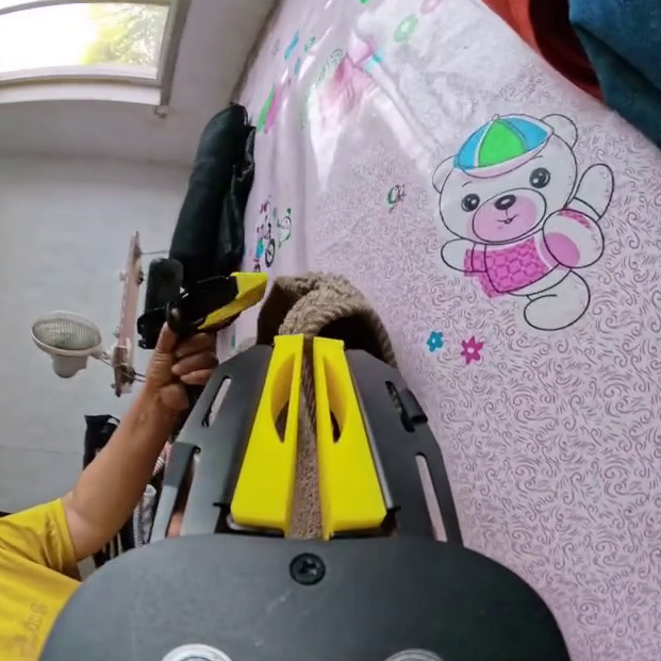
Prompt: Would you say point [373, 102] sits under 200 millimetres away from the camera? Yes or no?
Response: No

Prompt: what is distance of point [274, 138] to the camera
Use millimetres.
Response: 555 millimetres

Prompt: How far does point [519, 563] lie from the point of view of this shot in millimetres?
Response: 111 millimetres

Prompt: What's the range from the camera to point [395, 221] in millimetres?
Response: 233 millimetres

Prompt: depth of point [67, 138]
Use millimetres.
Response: 1303 millimetres

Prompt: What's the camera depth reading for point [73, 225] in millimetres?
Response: 1401 millimetres

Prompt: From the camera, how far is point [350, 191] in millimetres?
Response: 292 millimetres

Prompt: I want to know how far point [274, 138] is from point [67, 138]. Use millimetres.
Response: 2073 millimetres

